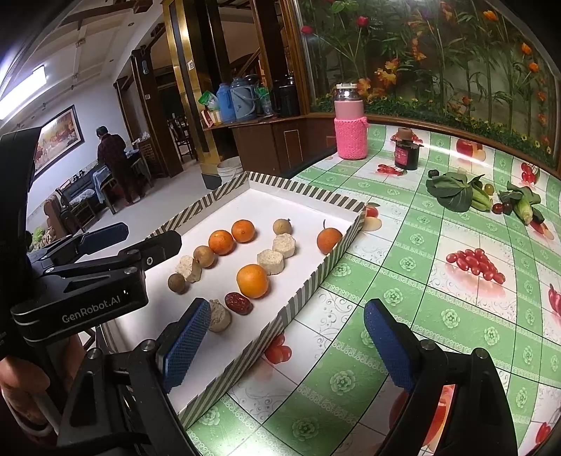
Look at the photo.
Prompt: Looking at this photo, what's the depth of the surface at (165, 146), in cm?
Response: That's 302.6 centimetres.

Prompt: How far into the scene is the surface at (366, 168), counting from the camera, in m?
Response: Approximately 0.438 metres.

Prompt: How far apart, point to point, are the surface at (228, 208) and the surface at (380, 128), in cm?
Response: Around 50.1 centimetres, point to point.

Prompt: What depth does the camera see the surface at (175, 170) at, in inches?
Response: Its depth is about 131.4 inches.

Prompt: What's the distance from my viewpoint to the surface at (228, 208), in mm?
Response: Estimated at 357 millimetres.

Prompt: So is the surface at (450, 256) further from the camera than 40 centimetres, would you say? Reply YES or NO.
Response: NO

